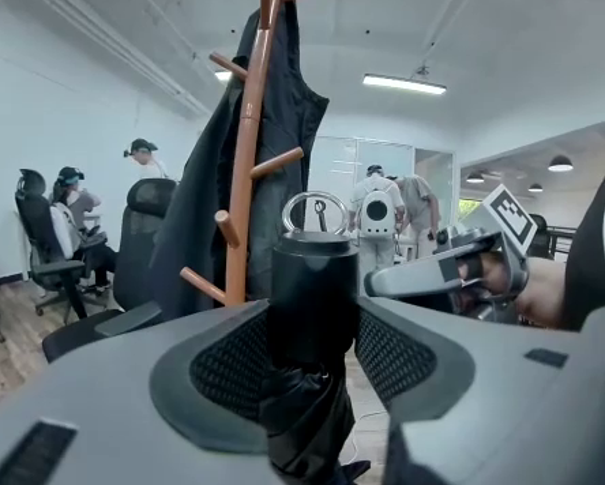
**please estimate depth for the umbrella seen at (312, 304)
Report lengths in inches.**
I'd say 3.3 in.

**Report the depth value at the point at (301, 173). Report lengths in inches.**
It's about 15.4 in away.

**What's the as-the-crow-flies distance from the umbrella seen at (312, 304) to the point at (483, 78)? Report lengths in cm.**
Straight line: 479.7 cm.

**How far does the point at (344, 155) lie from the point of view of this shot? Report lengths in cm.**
356.2 cm from the camera.

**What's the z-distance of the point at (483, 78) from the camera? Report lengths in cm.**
Its depth is about 217.6 cm.

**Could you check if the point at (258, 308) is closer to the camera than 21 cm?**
Yes.

